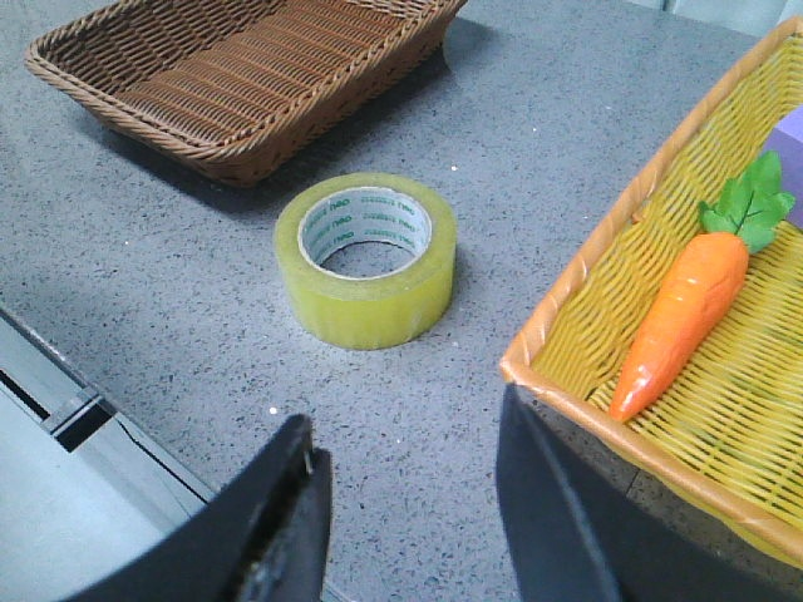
Q1. Please report the distance between the lens and the yellow basket @ (x=720, y=438). Tell me briefly.
A1. Close to 32.2 centimetres.

Q2. How far is the tape @ (x=383, y=310) from my fingertips? Tell me briefly.
A2. About 23.2 centimetres straight-line.

Q3. If the end effector wanted to touch the purple block @ (x=784, y=141), how should it shift along each of its own axes? Reply in plain English.
A3. 23.4 centimetres to the right, 2.0 centimetres up and 29.6 centimetres forward in the gripper frame.

Q4. Is the toy carrot @ (x=704, y=281) less than 20 centimetres from where the fingers end? Yes or no?
A4. No.

